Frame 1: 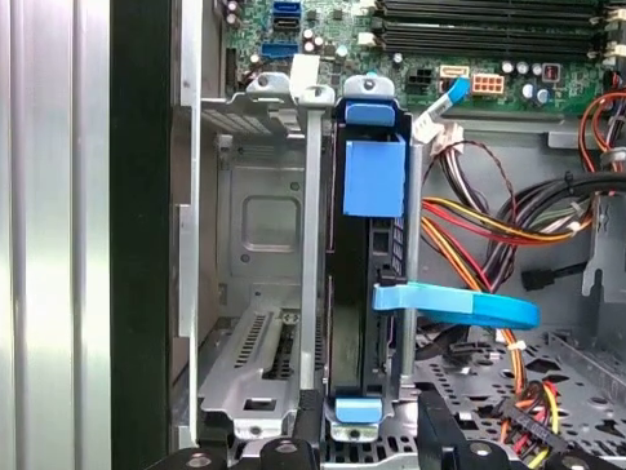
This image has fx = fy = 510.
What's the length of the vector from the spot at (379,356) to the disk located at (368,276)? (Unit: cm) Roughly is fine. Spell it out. three centimetres
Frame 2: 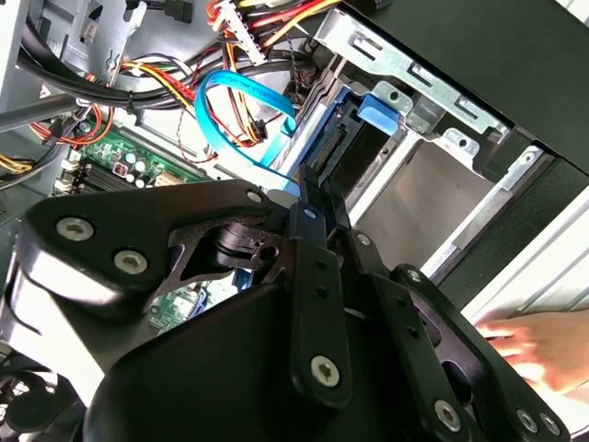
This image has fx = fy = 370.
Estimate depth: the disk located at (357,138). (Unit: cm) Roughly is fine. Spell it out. sixteen centimetres
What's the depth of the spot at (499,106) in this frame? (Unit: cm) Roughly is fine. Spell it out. thirteen centimetres
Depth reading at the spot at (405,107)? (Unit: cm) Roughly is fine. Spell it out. fifteen centimetres
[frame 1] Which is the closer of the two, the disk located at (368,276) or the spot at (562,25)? the disk located at (368,276)
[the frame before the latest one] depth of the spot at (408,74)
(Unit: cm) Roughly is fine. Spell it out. thirty centimetres
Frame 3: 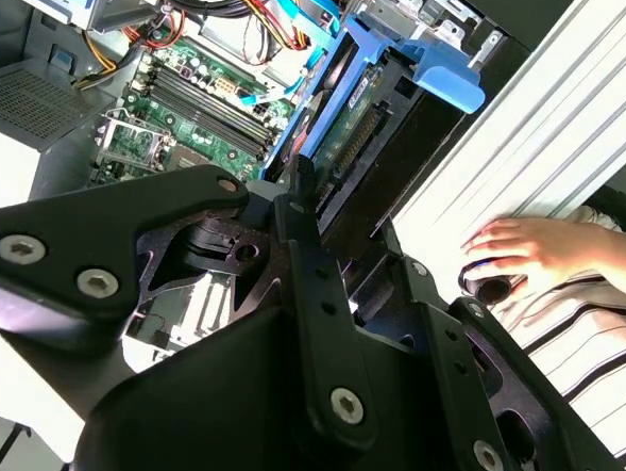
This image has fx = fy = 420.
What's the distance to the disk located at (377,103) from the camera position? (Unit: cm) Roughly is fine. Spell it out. thirteen centimetres
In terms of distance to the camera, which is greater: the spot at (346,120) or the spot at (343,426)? the spot at (346,120)
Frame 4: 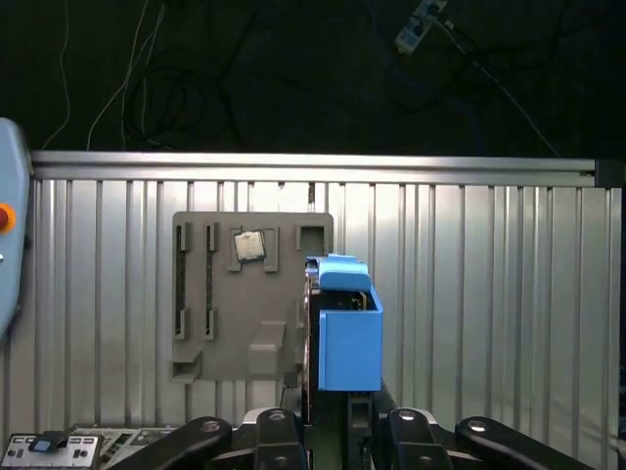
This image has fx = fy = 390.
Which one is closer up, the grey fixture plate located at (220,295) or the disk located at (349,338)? the disk
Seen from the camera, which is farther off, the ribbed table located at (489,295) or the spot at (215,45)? the spot at (215,45)
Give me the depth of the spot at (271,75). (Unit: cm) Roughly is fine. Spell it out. one hundred thirty-four centimetres
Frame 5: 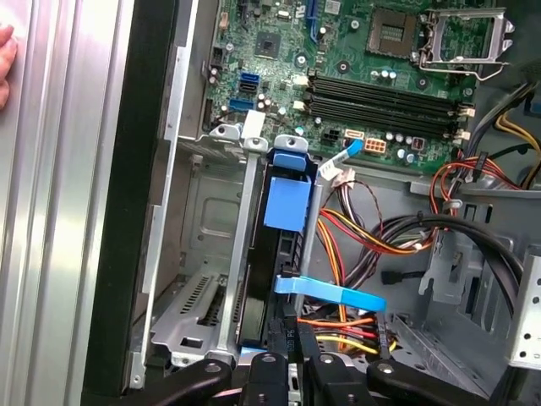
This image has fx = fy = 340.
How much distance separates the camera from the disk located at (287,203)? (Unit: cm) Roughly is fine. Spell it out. seventeen centimetres
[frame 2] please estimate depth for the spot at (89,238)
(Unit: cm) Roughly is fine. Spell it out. seven centimetres
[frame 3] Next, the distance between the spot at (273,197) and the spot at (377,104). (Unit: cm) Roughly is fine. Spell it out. four centimetres
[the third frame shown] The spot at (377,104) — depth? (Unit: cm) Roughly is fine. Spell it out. thirteen centimetres
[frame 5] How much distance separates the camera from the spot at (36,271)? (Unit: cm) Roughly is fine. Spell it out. thirty-three centimetres
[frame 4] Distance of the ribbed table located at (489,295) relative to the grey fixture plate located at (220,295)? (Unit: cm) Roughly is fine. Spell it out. thirty-six centimetres
